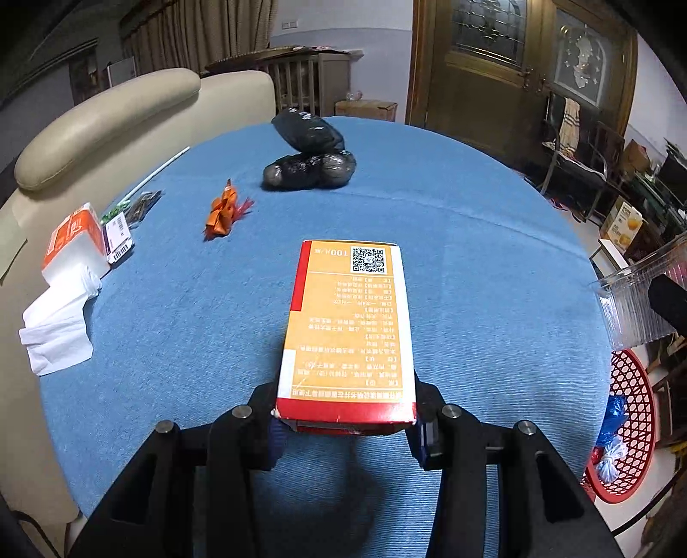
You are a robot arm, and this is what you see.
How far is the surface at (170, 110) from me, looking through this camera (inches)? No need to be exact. 17 in
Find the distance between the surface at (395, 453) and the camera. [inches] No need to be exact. 5 in
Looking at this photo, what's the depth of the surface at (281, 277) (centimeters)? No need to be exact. 23 cm
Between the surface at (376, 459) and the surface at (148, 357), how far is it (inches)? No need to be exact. 8 in
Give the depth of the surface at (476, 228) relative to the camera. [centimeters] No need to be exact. 28 cm
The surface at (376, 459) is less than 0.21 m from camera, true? yes
